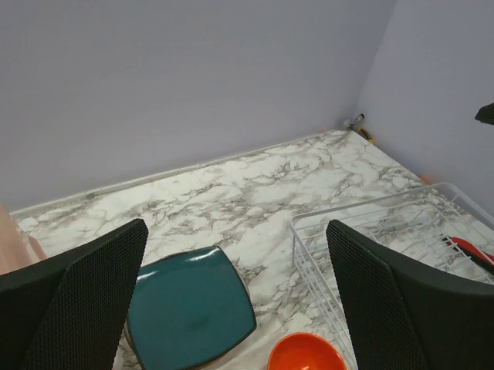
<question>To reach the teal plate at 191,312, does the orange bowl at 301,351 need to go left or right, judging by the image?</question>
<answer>left</answer>
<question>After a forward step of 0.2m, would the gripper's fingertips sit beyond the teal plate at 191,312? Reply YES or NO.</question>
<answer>YES</answer>
